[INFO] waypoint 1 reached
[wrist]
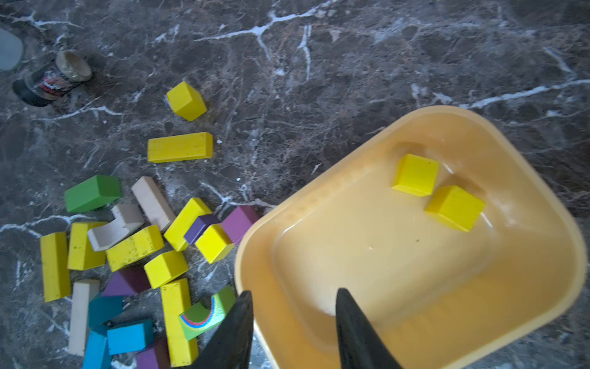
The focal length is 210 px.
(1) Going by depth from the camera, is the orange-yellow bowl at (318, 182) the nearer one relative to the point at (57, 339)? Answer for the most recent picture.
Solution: Yes
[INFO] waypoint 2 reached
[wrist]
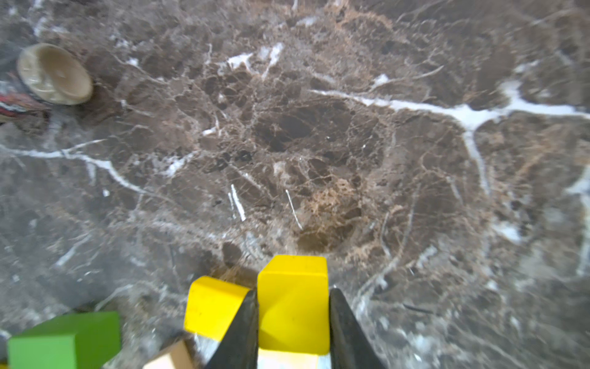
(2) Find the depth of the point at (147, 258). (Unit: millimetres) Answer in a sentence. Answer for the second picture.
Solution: It's about 164 mm away.
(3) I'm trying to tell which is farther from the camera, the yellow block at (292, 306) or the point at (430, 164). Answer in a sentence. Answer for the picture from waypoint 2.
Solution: My answer is the point at (430, 164).
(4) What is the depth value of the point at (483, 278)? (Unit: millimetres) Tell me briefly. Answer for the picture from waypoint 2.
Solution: Maybe 122 mm.
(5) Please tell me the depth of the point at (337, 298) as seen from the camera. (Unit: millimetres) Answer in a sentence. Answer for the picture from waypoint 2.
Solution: It's about 85 mm away.
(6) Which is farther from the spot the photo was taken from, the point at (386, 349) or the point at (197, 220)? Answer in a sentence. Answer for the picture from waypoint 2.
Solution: I'd go with the point at (197, 220).
